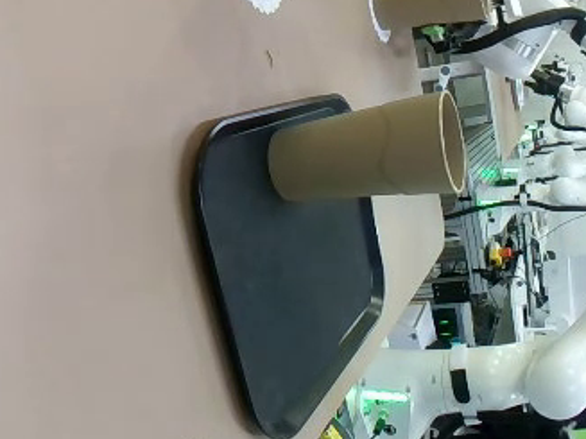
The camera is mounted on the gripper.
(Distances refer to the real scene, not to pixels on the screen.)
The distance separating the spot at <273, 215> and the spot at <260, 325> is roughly 9.8 cm.
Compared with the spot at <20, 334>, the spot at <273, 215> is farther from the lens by 25.4 cm.
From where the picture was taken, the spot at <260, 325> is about 52.1 cm away.
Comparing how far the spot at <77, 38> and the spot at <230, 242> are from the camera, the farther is the spot at <230, 242>.
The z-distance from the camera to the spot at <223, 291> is 46.2 cm.
